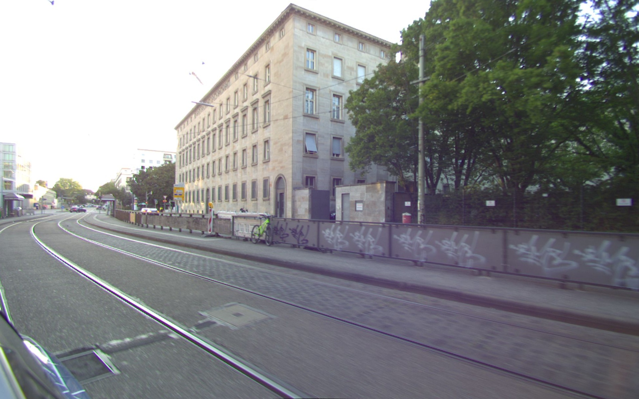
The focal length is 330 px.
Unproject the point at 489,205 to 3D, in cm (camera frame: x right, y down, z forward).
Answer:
(868, 37, 1645)

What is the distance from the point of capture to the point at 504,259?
6273 mm

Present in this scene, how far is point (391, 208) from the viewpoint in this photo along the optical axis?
846 inches

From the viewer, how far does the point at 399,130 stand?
19.0 m

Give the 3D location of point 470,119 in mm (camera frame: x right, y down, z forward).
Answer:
(7119, -3492, 15198)

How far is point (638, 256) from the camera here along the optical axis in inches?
195

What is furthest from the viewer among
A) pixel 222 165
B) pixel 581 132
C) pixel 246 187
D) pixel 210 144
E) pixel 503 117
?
pixel 210 144

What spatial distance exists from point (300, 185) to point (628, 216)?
23.5 m

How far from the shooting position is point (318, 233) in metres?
10.0

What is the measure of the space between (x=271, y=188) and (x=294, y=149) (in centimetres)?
560

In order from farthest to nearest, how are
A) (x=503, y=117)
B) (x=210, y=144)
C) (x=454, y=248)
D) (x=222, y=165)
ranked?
1. (x=210, y=144)
2. (x=222, y=165)
3. (x=503, y=117)
4. (x=454, y=248)

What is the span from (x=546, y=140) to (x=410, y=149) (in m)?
7.00

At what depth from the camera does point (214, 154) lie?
53.3 m

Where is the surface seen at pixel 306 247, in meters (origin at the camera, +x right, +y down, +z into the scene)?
(-0.24, 1.52, 10.47)

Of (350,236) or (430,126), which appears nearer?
(350,236)

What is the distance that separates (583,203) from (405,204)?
10.1 metres

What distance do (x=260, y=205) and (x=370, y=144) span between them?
64.2 feet

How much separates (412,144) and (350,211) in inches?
261

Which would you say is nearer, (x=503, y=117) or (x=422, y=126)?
(x=503, y=117)

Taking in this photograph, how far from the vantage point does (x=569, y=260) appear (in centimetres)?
554

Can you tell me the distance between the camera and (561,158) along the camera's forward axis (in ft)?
48.8

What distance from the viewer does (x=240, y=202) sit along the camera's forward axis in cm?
4289

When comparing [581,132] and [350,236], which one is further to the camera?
[581,132]
